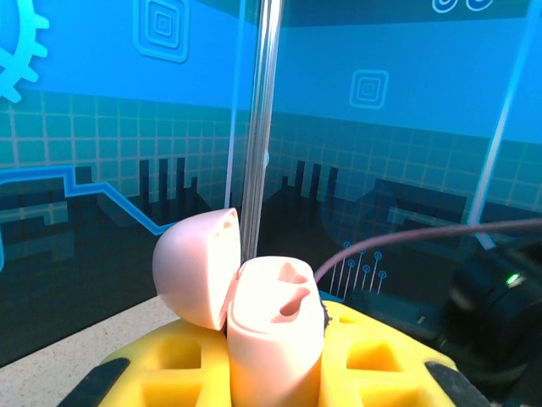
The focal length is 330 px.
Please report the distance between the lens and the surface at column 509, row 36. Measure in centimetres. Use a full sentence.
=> From where the picture was taken, the surface at column 509, row 36 is about 53.3 cm away.
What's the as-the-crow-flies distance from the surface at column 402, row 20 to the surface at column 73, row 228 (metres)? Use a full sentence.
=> Between the surface at column 402, row 20 and the surface at column 73, row 228, the distance is 0.695 m.
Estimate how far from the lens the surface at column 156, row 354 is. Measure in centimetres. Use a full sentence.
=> The surface at column 156, row 354 appears at a camera distance of 6.7 cm.
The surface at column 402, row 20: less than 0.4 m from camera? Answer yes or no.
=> No
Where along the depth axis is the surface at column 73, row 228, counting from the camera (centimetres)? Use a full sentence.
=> Relative to the camera, the surface at column 73, row 228 sits at a depth of 53.2 cm.
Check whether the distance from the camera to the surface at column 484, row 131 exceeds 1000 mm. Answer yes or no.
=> No
